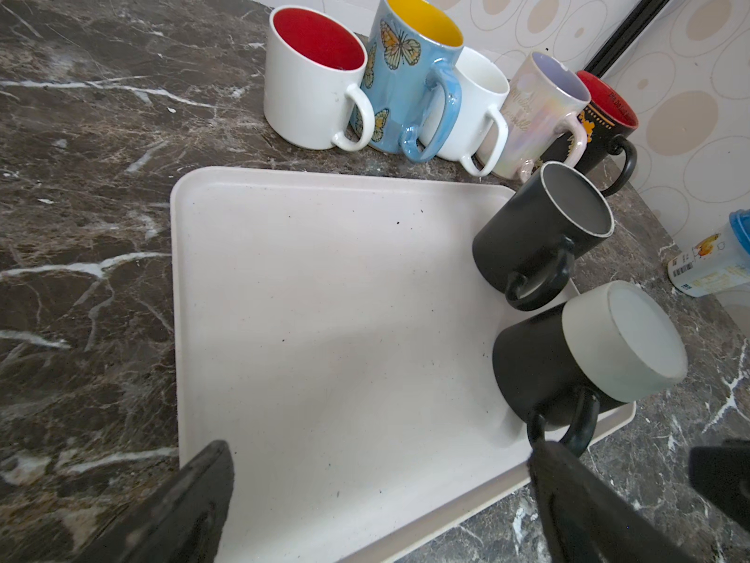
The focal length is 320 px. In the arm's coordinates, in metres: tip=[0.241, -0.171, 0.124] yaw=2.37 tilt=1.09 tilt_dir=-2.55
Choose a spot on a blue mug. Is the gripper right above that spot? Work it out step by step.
Blue mug: at (414, 49)
Spot straight below the gripper: (307, 485)
Offset right in the image ≈ 0.034 m
Offset up in the image ≈ 0.297 m
Image right, in the arm's axes = (cos(yaw), sin(yaw)) = (cos(2.37), sin(2.37)) = (-0.717, 0.697)
Image up, in the arm's axes = (-sin(yaw), cos(yaw)) = (-0.697, -0.717)
Move = offset right × image right + offset up × image up = 0.034 × (-0.717, 0.697) + 0.297 × (-0.697, -0.717) = (-0.231, -0.189) m
New position = tip + move = (0.241, -0.171) + (-0.231, -0.189) = (0.010, -0.360) m
Distance to move = √((-0.231)² + (-0.189)²) = 0.298 m
Lined up (within 0.02 m)? 0.298 ≥ 0.02, so no
